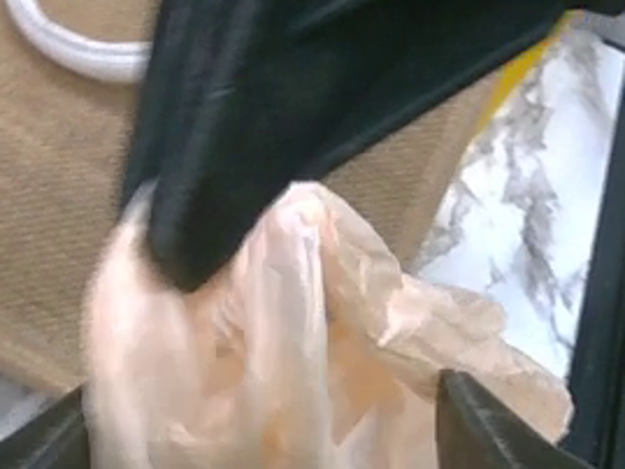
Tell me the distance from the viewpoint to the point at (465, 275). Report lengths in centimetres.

About 57.6 centimetres

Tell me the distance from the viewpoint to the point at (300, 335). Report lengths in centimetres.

About 14.1 centimetres

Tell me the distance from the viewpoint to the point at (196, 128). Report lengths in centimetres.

About 12.0 centimetres

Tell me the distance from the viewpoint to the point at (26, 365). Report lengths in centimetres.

About 33.9 centimetres

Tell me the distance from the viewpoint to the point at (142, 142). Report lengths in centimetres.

About 12.4 centimetres

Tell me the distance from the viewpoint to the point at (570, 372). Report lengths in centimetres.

About 55.4 centimetres

